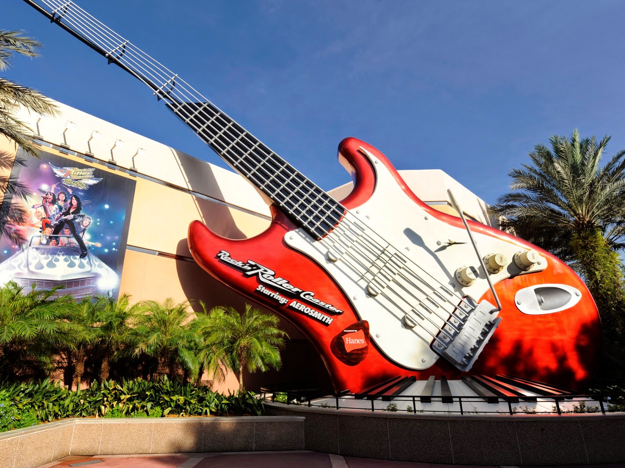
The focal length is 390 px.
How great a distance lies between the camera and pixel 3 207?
42.9 feet

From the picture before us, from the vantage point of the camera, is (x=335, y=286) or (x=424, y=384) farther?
(x=335, y=286)

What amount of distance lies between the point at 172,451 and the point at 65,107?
13.7 m

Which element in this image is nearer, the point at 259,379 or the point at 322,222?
the point at 322,222

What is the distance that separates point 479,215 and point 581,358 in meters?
12.8

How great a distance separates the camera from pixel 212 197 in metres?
19.0

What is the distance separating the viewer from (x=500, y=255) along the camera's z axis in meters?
13.2

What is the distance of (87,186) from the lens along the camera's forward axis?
1499 cm

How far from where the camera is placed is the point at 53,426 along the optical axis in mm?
8404

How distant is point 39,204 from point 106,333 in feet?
18.9

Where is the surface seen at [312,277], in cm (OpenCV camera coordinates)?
(-2, 151, 1349)

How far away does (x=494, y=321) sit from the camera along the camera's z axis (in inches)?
497

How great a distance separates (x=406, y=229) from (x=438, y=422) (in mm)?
7717

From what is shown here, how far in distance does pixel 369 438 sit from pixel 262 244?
7.33 metres

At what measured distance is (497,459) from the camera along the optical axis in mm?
7712

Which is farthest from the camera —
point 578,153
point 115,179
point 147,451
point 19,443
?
point 578,153

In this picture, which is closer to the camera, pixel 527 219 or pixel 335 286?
pixel 335 286

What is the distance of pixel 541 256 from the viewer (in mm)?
13604

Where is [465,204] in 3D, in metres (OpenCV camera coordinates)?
(9.06, -1.72, 23.33)

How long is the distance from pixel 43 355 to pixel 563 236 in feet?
73.0

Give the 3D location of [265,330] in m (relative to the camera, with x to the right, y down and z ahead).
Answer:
(-1.60, 3.28, 13.17)

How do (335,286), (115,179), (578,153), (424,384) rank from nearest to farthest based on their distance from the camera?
(424,384) < (335,286) < (115,179) < (578,153)

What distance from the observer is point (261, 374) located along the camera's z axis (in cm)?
1766
